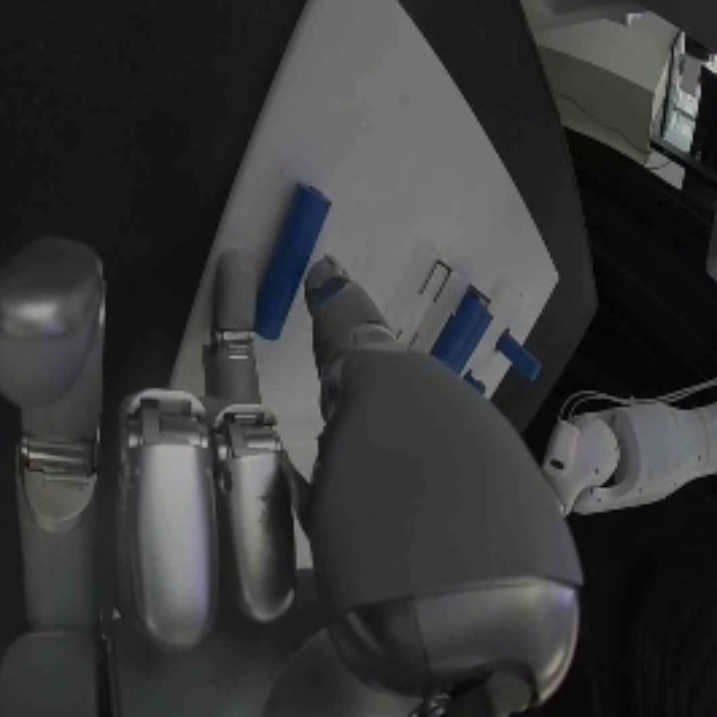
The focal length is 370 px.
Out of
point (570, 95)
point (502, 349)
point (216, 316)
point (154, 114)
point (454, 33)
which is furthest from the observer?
point (570, 95)

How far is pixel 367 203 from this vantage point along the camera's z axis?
0.159 m

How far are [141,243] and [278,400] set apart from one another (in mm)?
98

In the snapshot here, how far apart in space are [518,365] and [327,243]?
0.230 meters

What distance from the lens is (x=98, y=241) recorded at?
0.096 m

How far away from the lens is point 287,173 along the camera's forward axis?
126mm

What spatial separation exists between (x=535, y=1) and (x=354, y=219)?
30.5 cm

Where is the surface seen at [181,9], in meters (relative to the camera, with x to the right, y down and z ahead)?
(-0.048, -0.084, 0.080)

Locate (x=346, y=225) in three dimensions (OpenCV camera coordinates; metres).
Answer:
(-0.005, -0.047, 0.157)

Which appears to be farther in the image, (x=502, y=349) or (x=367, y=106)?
(x=502, y=349)

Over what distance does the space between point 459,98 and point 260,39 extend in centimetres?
10.7

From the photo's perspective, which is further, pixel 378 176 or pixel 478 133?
pixel 478 133

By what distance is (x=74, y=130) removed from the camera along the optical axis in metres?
0.076

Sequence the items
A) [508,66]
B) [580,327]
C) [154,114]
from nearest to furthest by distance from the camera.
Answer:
[154,114] < [508,66] < [580,327]

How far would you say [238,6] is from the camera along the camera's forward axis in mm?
90

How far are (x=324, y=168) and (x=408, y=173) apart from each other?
0.162 ft

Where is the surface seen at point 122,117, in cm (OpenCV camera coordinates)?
(-6.8, -6.0, 8.4)

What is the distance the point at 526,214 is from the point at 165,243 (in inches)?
10.26

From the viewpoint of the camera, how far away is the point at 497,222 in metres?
0.241

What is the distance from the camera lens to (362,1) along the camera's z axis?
110mm

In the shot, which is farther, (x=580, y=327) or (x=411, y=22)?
(x=580, y=327)

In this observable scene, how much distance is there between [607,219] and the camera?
1.219 m

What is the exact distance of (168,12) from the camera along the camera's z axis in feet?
0.256
